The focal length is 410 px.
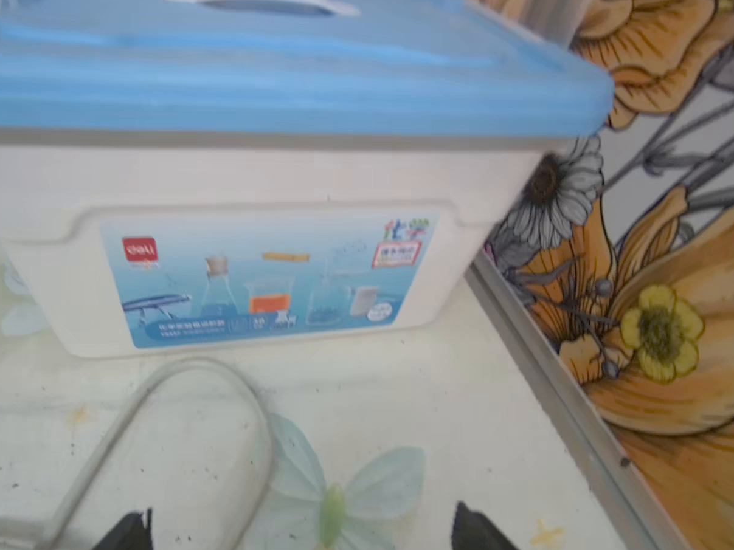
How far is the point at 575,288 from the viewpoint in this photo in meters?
0.40

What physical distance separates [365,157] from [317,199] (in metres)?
0.03

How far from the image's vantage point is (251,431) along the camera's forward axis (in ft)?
0.79

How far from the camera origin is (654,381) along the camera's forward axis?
0.33 meters

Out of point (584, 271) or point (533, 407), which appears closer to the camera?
point (533, 407)

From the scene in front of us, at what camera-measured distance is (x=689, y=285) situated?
1.017 ft

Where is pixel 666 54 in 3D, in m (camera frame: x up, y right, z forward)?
(0.144, 0.206, 0.335)

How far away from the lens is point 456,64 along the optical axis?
0.668ft

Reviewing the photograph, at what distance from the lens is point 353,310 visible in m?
0.28

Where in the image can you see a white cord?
[200, 363]

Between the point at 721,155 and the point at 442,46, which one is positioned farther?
the point at 721,155

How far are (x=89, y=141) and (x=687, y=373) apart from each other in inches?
14.67

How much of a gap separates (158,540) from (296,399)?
0.351 feet

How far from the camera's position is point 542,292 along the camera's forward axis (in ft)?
1.42

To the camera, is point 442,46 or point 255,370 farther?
point 255,370

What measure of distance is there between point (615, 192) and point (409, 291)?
7.76 inches

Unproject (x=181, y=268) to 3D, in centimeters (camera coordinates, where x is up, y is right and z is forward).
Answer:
(0.3, -10.0, 20.6)

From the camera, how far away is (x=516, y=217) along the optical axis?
0.47 meters
